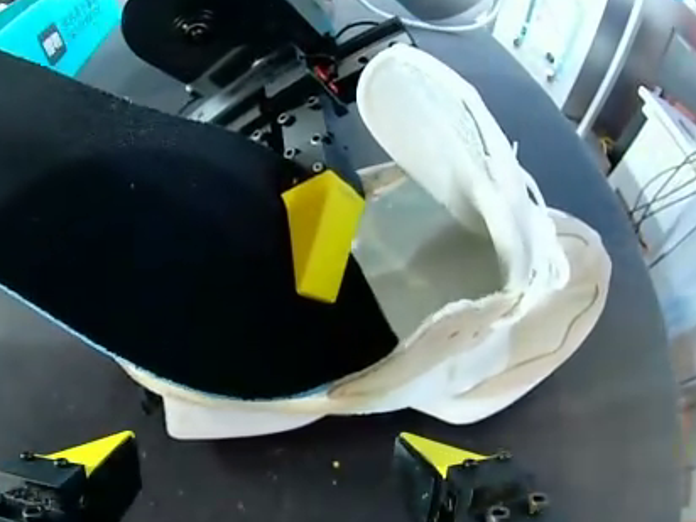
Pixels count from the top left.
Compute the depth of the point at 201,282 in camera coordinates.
The z-distance from the camera to the point at 201,282 is 82 mm.
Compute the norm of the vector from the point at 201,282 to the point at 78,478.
The estimated distance from the point at 78,478 to the point at 201,282 is 58 mm.
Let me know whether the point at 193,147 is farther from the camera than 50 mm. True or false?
true
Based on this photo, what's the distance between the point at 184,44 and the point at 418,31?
From the point at 184,44 to the point at 418,31 it is 439 mm.
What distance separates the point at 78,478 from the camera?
Seen from the camera, the point at 78,478 lies at a depth of 52 mm.
